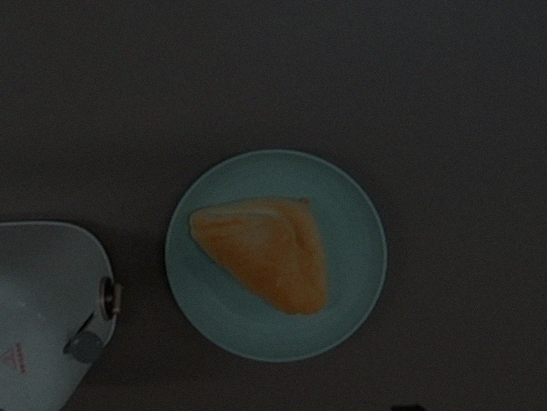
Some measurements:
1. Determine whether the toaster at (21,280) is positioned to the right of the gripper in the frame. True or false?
False.
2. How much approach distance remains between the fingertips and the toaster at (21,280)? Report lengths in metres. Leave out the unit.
0.314
